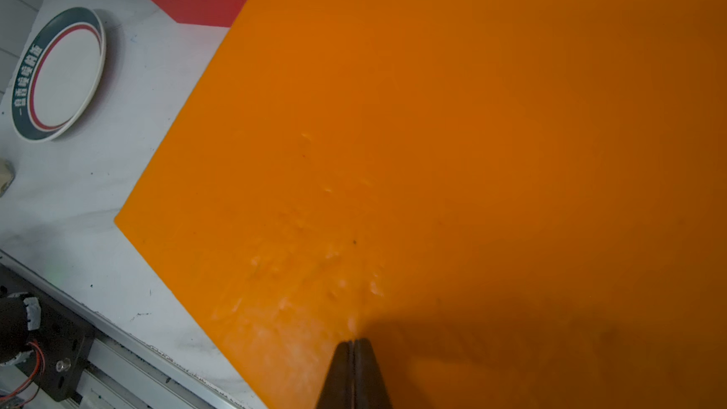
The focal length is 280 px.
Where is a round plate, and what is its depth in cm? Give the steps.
Pixel: (58, 74)
Opposite edges: (31, 141), (85, 7)
Size in the image = √((85 - 31)² + (141 - 7)²) = 144 px
True size ≈ 18.5 cm
Depth = focal length × true size / size in the image = 280 × 18.5 / 144 = 36.0 cm
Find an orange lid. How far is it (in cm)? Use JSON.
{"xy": [484, 160], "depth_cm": 9.3}
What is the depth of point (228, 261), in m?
0.113
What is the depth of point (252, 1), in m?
0.141
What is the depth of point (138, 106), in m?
0.339
